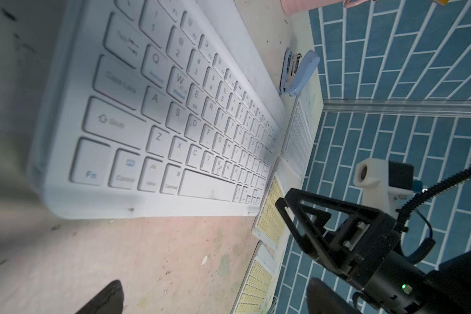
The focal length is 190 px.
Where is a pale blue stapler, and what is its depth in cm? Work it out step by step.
Position in the image: (299, 73)
Opposite edges: (282, 70), (311, 75)
Size in pixels = sqrt((311 - 282)**2 + (75 - 70)**2) = 29 px
True size ~ 4.3 cm
Distance = focal length * true size / size in pixels = 190 * 4.3 / 29 = 28.2 cm
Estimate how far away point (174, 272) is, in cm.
18.5
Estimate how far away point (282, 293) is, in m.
0.725
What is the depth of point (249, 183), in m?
0.227
